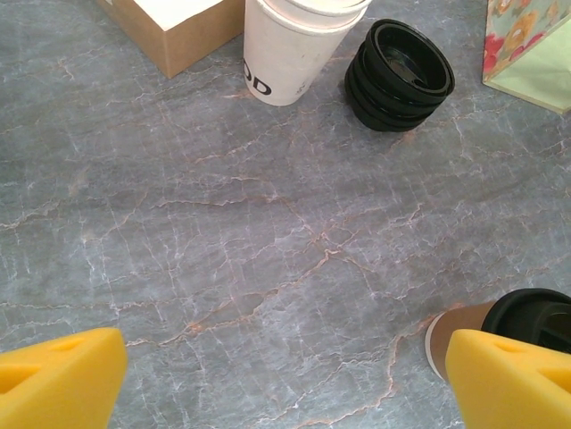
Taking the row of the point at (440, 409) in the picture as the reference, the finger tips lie above it.
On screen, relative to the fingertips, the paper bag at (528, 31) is higher.
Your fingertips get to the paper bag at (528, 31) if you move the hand 9.4 inches right, 3.4 inches up and 12.8 inches forward.
